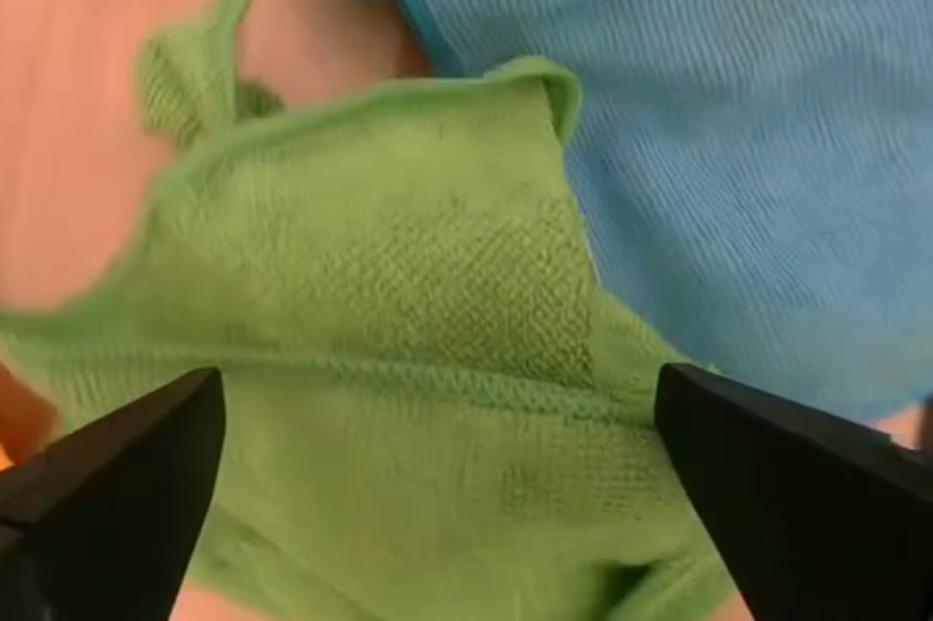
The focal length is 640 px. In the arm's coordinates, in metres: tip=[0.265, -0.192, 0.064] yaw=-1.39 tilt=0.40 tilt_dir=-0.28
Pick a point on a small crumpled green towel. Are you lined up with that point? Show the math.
Small crumpled green towel: pixel (393, 304)
Going straight down, the gripper lands at: (429, 397)
Error right in the picture ≈ -0.006 m
Error up in the picture ≈ 0.016 m
Picture right, in the arm's axes = (cos(yaw), sin(yaw)) = (cos(-1.39), sin(-1.39)) = (0.180, -0.984)
Picture up, in the arm's axes = (-sin(yaw), cos(yaw)) = (0.984, 0.180)
Move = error right × picture right + error up × picture up = -0.006 × (0.180, -0.984) + 0.016 × (0.984, 0.180) = (0.015, 0.009) m
Target = tip + move = (0.265, -0.192) + (0.015, 0.009) = (0.280, -0.183) m
Distance to move = √(0.015² + 0.009²) = 0.017 m
Lined up (within 0.02 m)? 0.017 < 0.02, so yes
